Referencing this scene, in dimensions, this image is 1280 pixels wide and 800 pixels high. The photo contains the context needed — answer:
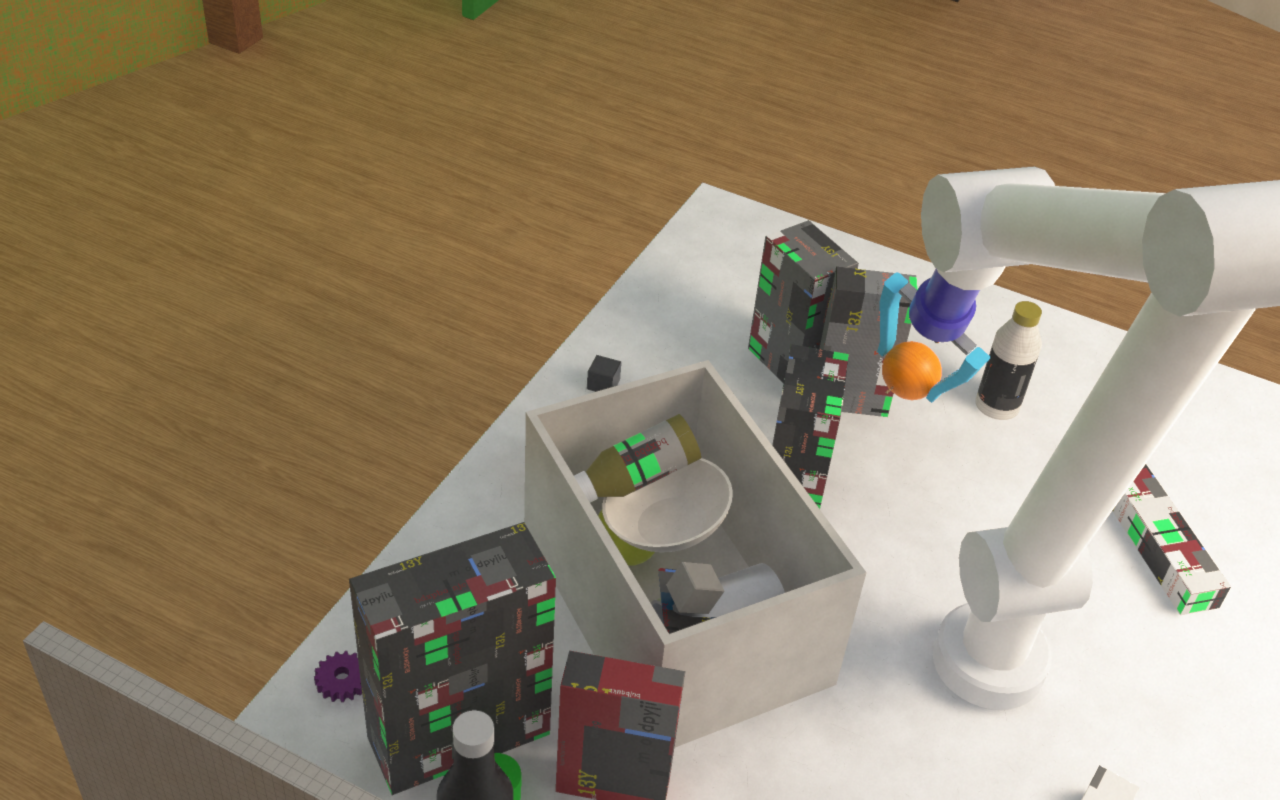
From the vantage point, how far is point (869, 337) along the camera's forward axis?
5.215 ft

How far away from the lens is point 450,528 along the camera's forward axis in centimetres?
150.6

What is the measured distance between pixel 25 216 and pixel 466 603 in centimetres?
226.5

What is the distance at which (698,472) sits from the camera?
1427mm

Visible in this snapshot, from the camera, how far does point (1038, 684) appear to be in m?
1.374

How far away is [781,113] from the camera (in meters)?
3.501

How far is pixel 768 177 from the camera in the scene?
330.3 cm

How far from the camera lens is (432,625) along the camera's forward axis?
3.747ft

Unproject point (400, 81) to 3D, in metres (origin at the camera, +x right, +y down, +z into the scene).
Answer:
(-0.578, -0.769, 3.494)

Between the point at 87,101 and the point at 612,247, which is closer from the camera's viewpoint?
the point at 612,247

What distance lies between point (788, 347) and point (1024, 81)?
2302mm

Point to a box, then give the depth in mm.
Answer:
(454,650), 1178 mm

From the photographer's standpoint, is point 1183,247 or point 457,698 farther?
point 457,698

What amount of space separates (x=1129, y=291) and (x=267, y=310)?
5.887ft

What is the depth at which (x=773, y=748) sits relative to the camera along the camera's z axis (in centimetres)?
133.9

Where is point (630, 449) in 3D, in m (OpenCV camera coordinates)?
(-0.009, 0.047, 1.379)

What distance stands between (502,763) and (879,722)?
0.361 m

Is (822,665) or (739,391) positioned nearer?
(822,665)
